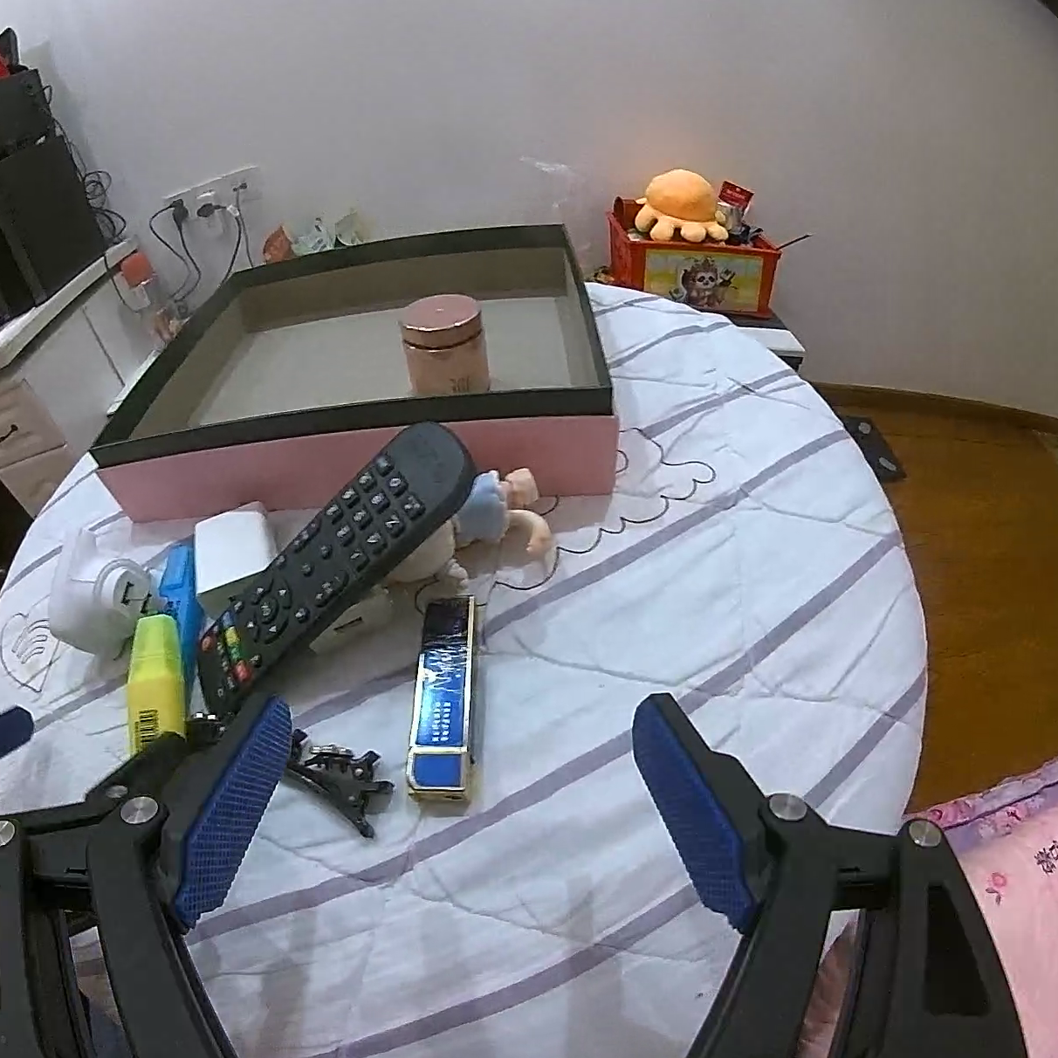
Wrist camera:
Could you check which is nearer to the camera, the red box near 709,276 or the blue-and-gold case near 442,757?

The blue-and-gold case.

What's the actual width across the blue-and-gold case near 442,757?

0.8 in.

